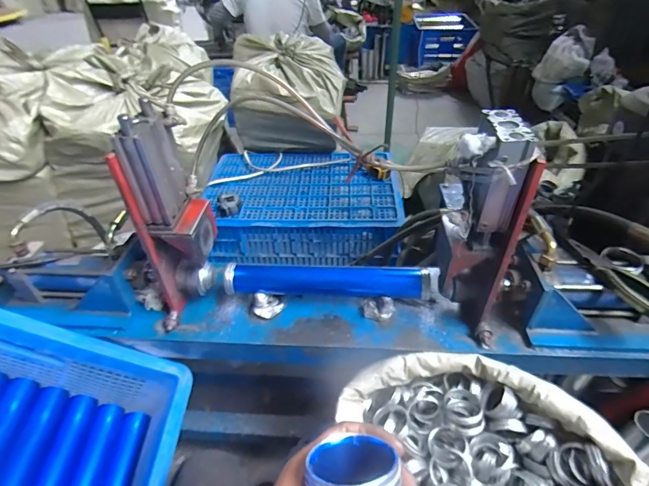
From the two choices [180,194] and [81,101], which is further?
[81,101]

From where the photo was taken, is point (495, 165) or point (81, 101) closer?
point (495, 165)

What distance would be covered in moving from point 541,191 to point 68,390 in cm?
117.0

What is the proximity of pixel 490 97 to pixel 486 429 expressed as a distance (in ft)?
7.771

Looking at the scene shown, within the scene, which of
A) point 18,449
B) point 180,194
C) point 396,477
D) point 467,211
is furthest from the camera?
point 18,449

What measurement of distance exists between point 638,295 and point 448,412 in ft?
1.081

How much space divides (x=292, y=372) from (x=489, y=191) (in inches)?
30.49

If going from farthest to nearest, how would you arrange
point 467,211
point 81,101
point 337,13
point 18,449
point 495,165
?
point 337,13
point 81,101
point 18,449
point 467,211
point 495,165

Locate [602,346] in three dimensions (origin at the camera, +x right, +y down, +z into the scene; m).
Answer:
(0.446, 0.165, 0.607)

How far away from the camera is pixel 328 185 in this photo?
1233mm

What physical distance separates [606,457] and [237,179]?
3.718 feet

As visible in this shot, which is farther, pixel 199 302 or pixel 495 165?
pixel 199 302

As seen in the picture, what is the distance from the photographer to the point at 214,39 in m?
2.534

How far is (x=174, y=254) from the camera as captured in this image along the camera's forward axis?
25.49 inches

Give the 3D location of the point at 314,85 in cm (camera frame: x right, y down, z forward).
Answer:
(-3.1, -49.7, 119.0)

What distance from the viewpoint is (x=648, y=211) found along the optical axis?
674 millimetres

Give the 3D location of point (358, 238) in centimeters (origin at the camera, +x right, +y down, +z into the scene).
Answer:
(9.9, -1.2, 111.1)

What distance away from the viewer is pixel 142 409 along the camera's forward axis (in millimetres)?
762

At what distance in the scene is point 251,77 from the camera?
1183 mm

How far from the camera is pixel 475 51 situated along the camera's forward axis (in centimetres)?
251.2

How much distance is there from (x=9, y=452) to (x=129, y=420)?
0.609 ft

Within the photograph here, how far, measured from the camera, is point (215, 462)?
509 millimetres

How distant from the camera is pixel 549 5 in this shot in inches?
75.93
